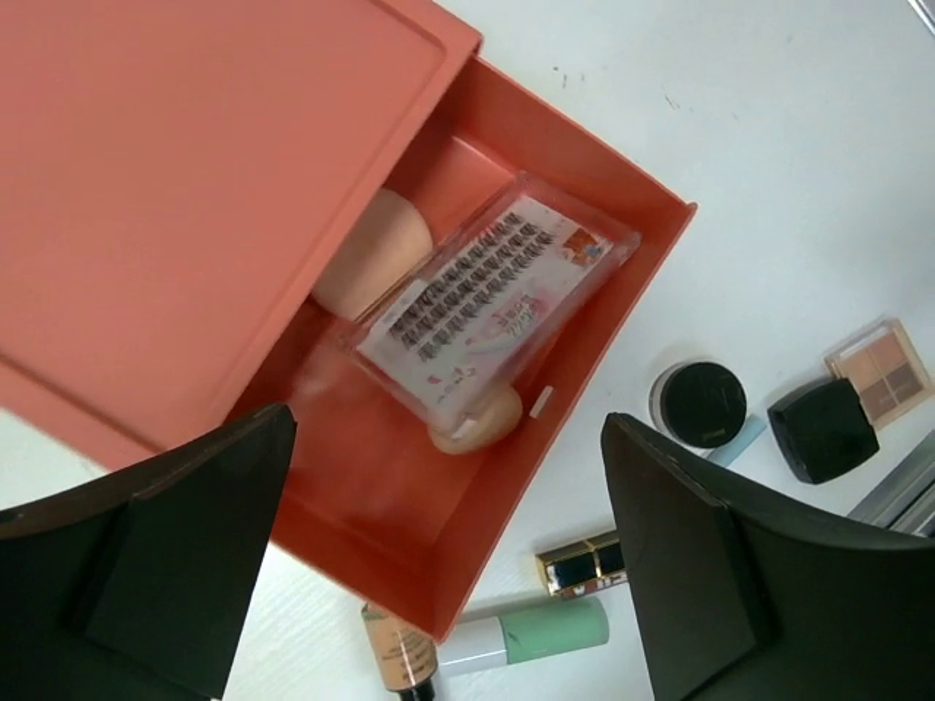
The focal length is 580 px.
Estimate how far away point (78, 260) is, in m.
0.172
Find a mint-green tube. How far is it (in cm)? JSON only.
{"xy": [533, 636], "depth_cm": 37.4}
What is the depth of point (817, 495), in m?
0.440
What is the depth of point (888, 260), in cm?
46.1
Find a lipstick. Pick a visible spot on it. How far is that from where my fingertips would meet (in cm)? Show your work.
Where the fingertips would meet: at (444, 420), depth ~ 14.9 cm
Lipstick: at (585, 562), depth ~ 38.9 cm
Ahead = object depth - fingertip depth = 38.9 - 14.9 = 24.0 cm
Right of the fingertips ~ 8.6 cm
Down from the fingertips ~ 12.4 cm
Distance = sqrt(ahead**2 + right**2 + down**2) = sqrt(24.0**2 + 8.6**2 + 12.4**2) = 28.3 cm
